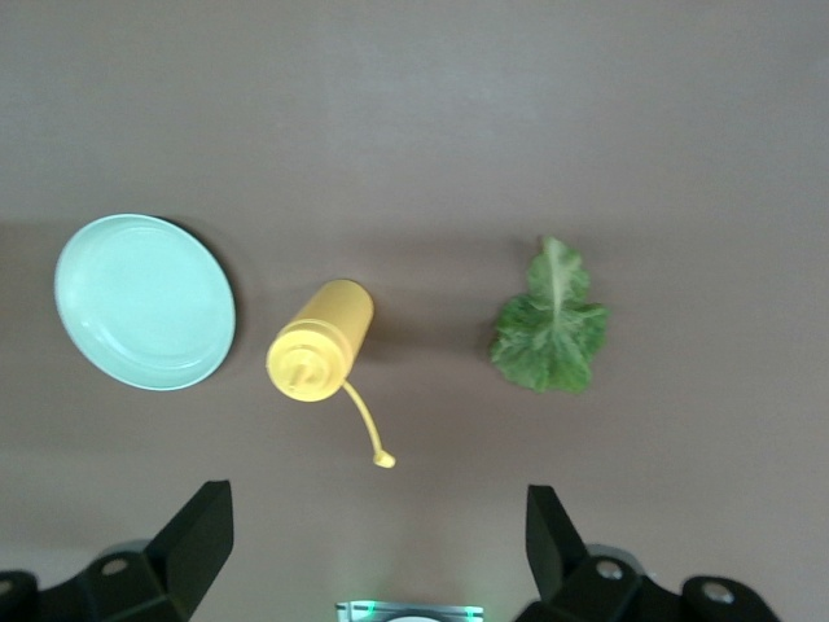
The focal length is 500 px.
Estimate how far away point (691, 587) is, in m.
0.10
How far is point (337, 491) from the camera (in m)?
0.62
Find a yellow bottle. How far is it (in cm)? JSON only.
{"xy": [320, 342], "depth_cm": 38.6}
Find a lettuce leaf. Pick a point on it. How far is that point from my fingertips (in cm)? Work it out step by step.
Where the fingertips would meet: at (384, 495), depth ≈ 16.4 cm
Lettuce leaf: at (551, 323), depth ≈ 51.7 cm
Forward = object depth - fingertip depth = 51.7 - 16.4 = 35.3 cm
Right of the fingertips ≈ 14.8 cm
Down from the fingertips ≈ -4.9 cm
Distance = √(forward² + right² + down²) = √(35.3² + 14.8² + (-4.9)²) = 38.6 cm
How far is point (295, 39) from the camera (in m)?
0.47
